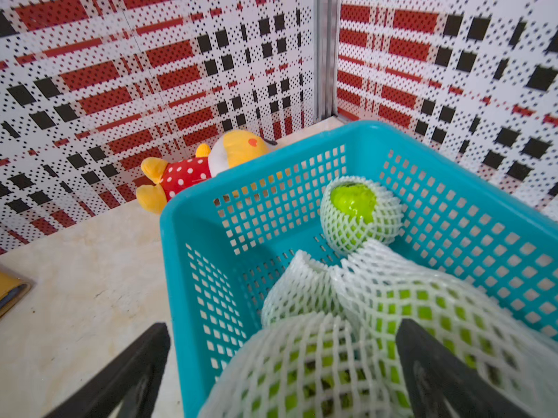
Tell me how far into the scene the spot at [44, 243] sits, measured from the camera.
35.8 cm
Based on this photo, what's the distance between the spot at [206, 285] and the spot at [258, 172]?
11.8 cm
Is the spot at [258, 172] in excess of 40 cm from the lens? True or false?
False
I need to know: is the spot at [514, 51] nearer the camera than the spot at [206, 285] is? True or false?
False
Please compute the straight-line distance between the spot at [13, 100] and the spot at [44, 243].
19.1 cm
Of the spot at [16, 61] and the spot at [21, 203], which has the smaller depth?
The spot at [16, 61]
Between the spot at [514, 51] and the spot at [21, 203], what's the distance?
70.9 cm
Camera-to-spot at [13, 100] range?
30.9 cm
